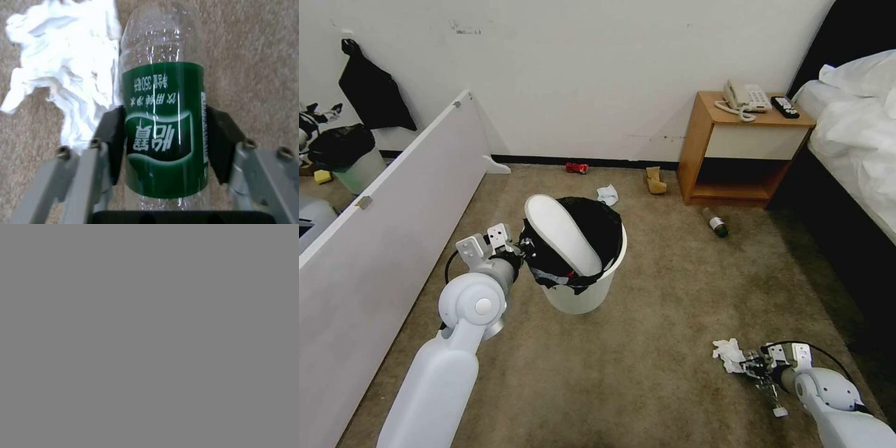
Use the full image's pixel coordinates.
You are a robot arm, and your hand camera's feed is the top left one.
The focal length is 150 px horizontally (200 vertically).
I'd like to know the distance between the surface at (275,52) and the tissue @ (69,74). -> 18.3 centimeters.
Seen from the camera, which is farther off, the surface at (289,25) or the surface at (8,157)? -> The surface at (8,157).
From where this photo was taken, how far away is the tissue @ (69,74)? -> 14.2 centimeters.
How far away does the surface at (276,111) sit from the point where this was shot? -> 12.5 centimeters.
Estimate how far from the lens the surface at (276,129) is. -> 12.5 centimeters.
What's the depth of the surface at (267,111) in this frame? -> 12.6 centimeters.
